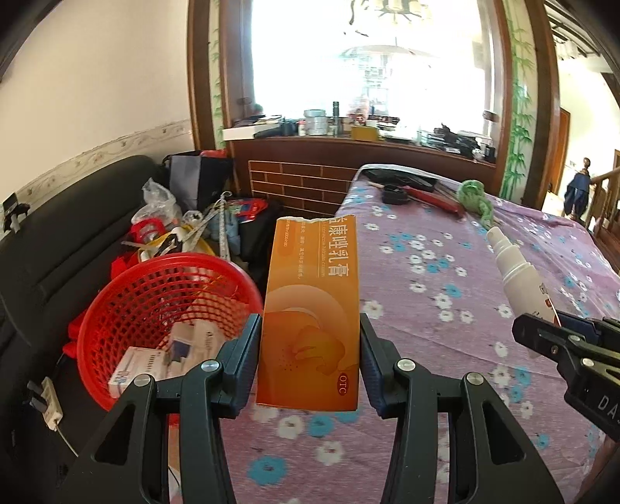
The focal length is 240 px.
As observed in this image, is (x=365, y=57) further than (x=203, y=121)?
No

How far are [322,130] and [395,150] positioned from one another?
13.01 inches

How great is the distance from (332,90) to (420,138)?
1.518 ft

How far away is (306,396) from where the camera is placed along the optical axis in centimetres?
9.0

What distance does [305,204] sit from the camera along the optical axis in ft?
3.402

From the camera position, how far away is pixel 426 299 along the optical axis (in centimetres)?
25.4

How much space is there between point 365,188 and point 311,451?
21.37 inches

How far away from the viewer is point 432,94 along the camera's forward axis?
28.51 inches

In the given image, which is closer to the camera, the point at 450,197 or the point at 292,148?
the point at 450,197

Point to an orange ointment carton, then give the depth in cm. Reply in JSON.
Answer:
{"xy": [312, 310], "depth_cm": 10.8}

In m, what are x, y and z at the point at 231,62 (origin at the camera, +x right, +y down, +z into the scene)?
(-0.387, -0.980, 0.843)

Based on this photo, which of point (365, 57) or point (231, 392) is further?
point (365, 57)

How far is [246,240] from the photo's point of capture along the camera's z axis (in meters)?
0.887

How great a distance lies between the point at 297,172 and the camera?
3.199 ft

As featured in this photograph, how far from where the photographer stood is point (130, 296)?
237 millimetres

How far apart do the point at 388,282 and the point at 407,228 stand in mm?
162

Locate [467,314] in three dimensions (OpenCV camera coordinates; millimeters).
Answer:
(187, 66, 230)

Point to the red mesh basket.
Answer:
(128, 310)

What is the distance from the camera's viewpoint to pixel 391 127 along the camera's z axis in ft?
2.597
